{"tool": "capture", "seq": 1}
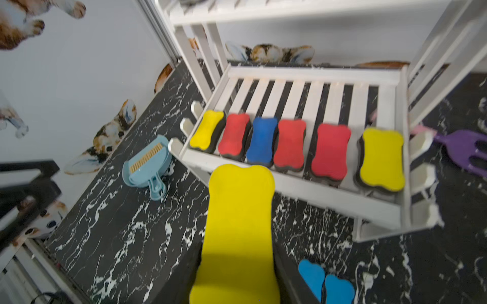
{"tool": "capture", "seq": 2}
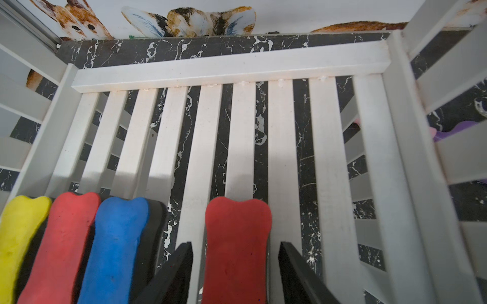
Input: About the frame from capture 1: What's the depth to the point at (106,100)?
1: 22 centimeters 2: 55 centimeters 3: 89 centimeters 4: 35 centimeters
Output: 2
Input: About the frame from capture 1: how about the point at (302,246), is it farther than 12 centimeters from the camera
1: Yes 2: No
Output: 1
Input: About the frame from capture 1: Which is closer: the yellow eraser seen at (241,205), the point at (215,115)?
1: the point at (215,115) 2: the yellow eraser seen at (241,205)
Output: 2
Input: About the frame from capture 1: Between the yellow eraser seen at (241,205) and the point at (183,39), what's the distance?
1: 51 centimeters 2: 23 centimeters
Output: 2
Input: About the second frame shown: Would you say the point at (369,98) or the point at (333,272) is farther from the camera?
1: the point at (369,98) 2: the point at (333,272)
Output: 1
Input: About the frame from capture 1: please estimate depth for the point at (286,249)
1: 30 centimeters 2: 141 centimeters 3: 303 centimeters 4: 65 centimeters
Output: 1
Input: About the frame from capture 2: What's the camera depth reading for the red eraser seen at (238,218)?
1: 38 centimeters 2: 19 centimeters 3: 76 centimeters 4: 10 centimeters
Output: 4
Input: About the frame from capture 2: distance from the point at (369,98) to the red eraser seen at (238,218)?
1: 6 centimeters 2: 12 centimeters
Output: 2
